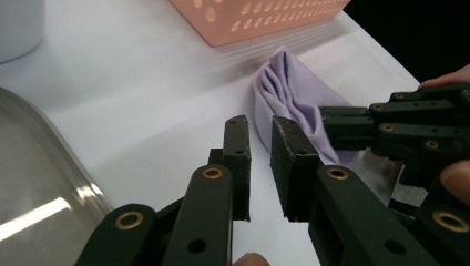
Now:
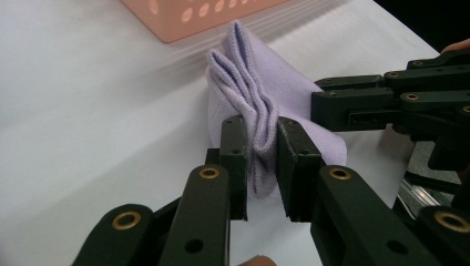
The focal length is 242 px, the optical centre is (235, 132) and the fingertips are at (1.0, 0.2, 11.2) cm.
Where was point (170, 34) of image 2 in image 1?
[217, 40]
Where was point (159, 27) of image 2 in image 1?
[210, 33]
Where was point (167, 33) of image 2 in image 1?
[216, 39]
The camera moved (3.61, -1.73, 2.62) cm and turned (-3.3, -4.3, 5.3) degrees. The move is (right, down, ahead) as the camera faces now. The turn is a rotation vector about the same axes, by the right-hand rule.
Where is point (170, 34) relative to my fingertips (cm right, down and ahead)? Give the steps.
In image 1: (217, 40)
Lens distortion: small
Without the rotation = (217, 40) rotated by (3.3, 4.3, -5.3) degrees = (226, 25)
Parallax in x = 226 − 170 = 56 px
Pixels from centre = 226 − 235 = -9 px
Depth = (focal length × move right − pixels from centre × move ahead) / parallax = (242 × 3.61 − (-9) × 2.62) / 56 = (873.62 − (-23.58)) / 56 = 897.2 / 56 = 16.0 cm
Right of the camera = (x − centre x) × depth / focal length = (170 − 235) × 16.0 / 242 = -4.3 cm
Down from the camera = (y − centre y) × depth / focal length = (34 − 132) × 16.0 / 242 = -6.5 cm
Offset = (right, down, depth) − fingertips = (-4.3, -6.5, 16.0) − (1.0, 0.2, 11.2) = (-5.3, -6.7, 4.8) cm
Between the fingers? no
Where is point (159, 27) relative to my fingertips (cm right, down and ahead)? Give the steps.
In image 1: (210, 33)
Lens distortion: small
Without the rotation = (210, 33) rotated by (3.3, 4.3, -5.3) degrees = (218, 19)
Parallax in x = 218 − 159 = 59 px
Pixels from centre = 218 − 235 = -17 px
Depth = (focal length × move right − pixels from centre × move ahead) / parallax = (242 × 3.61 − (-17) × 2.62) / 59 = (873.62 − (-44.54)) / 59 = 918.16 / 59 = 15.6 cm
Right of the camera = (x − centre x) × depth / focal length = (159 − 235) × 15.6 / 242 = -4.9 cm
Down from the camera = (y − centre y) × depth / focal length = (27 − 132) × 15.6 / 242 = -6.8 cm
Offset = (right, down, depth) − fingertips = (-4.9, -6.8, 15.6) − (1.0, 0.2, 11.2) = (-5.9, -7.0, 4.4) cm
Between the fingers? no
